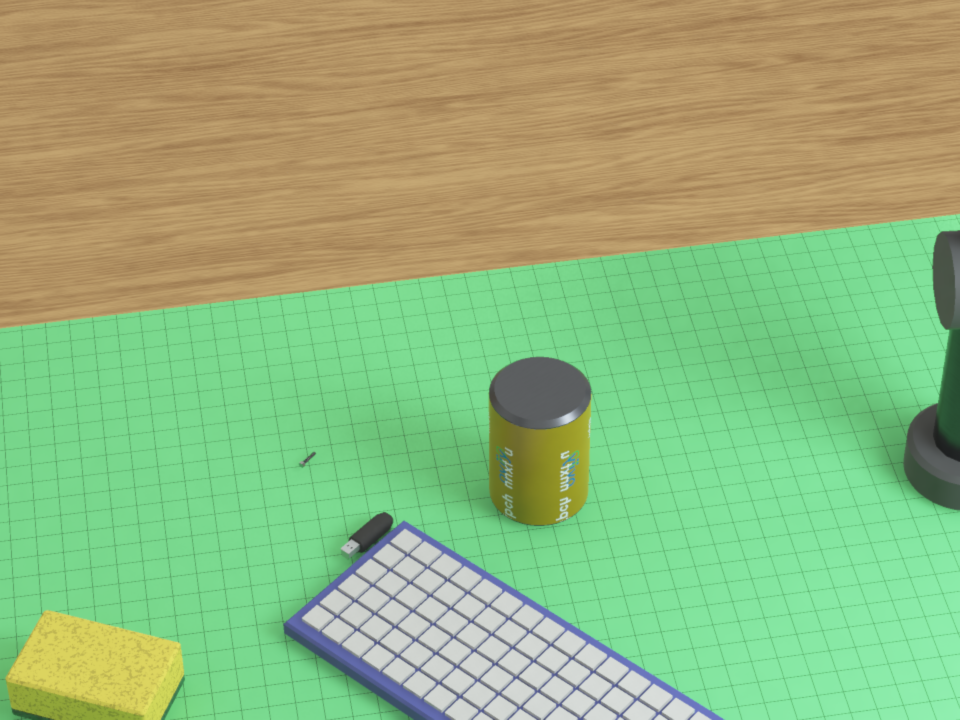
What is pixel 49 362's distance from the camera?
211.8 centimetres

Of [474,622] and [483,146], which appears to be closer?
[474,622]

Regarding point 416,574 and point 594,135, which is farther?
point 594,135

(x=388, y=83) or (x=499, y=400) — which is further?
(x=388, y=83)

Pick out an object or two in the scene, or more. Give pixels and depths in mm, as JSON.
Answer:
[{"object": "sponge", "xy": [93, 672], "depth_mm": 1839}, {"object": "can", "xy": [539, 440], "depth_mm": 1920}]

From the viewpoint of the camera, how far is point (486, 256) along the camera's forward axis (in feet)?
11.893

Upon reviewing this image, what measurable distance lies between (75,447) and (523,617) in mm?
388

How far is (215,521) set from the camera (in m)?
1.993

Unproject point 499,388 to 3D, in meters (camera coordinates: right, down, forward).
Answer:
(0.014, 0.021, 1.936)

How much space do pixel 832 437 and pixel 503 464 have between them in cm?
27.1

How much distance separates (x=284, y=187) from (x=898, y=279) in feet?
5.498

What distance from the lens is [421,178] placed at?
3744mm

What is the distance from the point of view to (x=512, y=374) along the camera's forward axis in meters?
1.946

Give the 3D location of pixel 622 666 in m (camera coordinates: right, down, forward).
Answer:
(0.099, 0.213, 1.869)

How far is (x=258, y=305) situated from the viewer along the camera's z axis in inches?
85.20

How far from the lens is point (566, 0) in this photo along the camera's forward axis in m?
4.043

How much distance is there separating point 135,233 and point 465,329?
1596 millimetres

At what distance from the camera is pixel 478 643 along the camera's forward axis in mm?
1885
